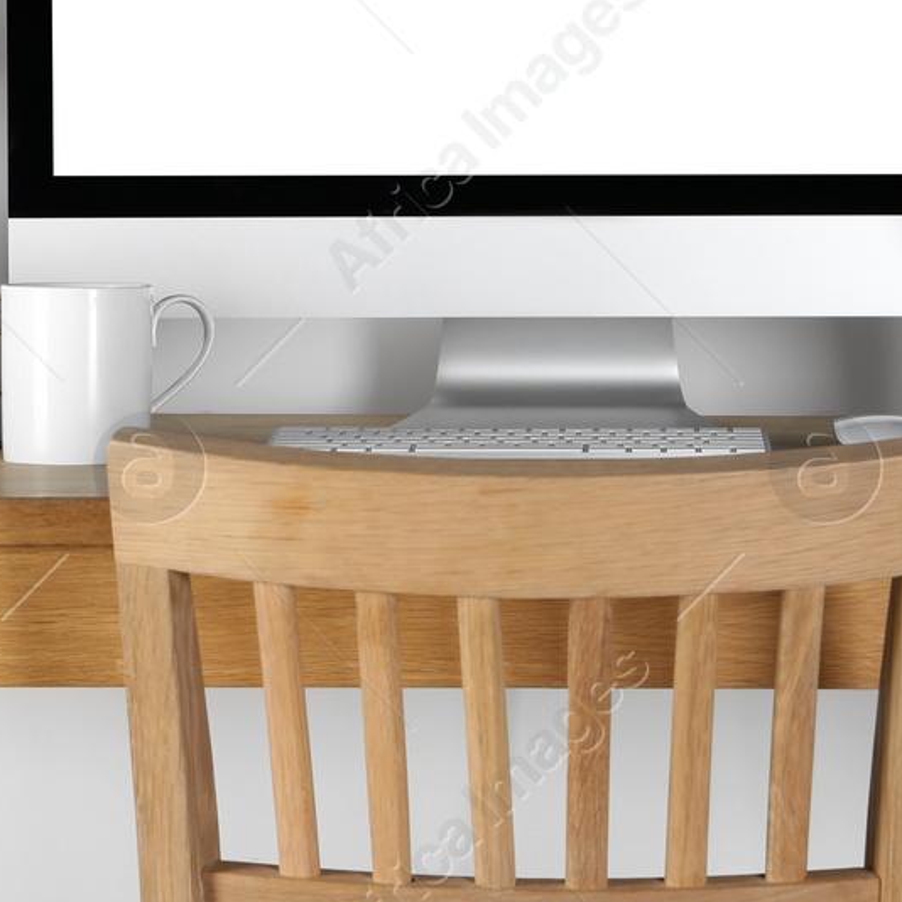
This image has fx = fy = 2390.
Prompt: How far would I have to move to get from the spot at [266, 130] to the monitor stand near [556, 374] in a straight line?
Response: 0.24m

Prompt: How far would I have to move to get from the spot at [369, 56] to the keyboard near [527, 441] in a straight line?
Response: 0.28m

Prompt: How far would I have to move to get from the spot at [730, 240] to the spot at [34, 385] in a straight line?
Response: 0.42m

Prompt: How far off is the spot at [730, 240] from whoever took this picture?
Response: 1.42m

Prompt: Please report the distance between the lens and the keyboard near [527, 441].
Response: 1.29m

